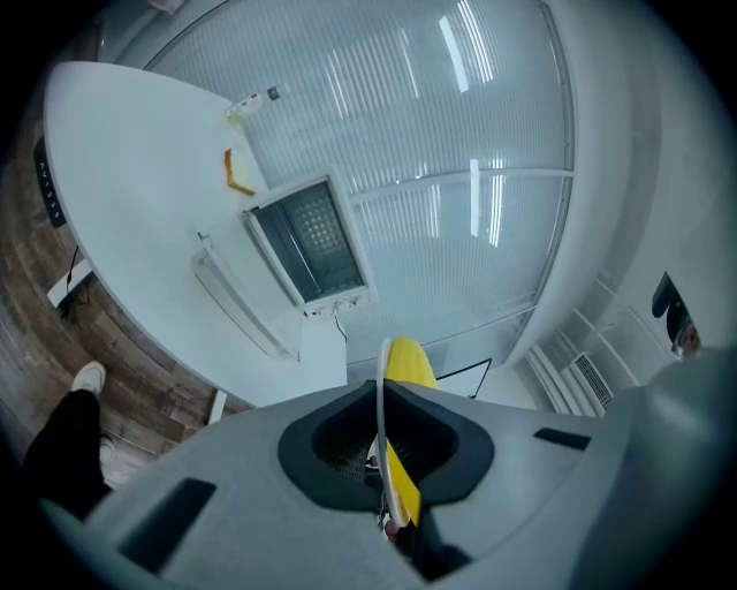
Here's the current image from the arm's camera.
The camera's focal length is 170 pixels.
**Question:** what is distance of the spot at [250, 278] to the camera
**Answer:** 37.0 cm.

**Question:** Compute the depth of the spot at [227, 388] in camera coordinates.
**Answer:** 22.4 cm.

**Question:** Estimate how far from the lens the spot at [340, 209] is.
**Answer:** 39.8 cm.

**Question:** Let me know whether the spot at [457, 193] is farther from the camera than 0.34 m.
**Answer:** Yes.

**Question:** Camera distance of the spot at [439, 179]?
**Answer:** 59.8 cm.

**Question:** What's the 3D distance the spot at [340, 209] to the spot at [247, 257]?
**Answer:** 26.1 cm.

